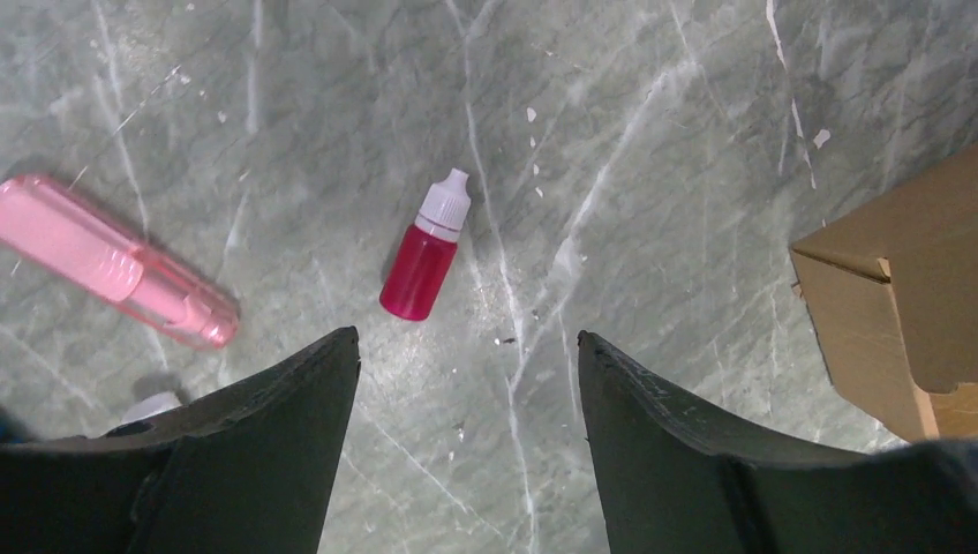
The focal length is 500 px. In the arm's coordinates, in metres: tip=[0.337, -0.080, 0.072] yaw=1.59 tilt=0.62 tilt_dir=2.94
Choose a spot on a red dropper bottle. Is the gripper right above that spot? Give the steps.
Red dropper bottle: pixel (423, 260)
Spot straight below the gripper: (451, 280)
Error right in the picture ≈ -0.011 m
Error up in the picture ≈ 0.014 m
Picture right, in the arm's axes = (cos(yaw), sin(yaw)) = (cos(1.59), sin(1.59)) = (-0.019, 1.000)
Picture up, in the arm's axes = (-sin(yaw), cos(yaw)) = (-1.000, -0.019)
Move = error right * picture right + error up * picture up = -0.011 * (-0.019, 1.000) + 0.014 * (-1.000, -0.019) = (-0.014, -0.011) m
New position = tip + move = (0.337, -0.080) + (-0.014, -0.011) = (0.323, -0.091) m
Length of the move = sqrt((-0.014)^2 + (-0.011)^2) = 0.018 m
Lined up (within 0.02 m)? 0.018 < 0.02, so yes
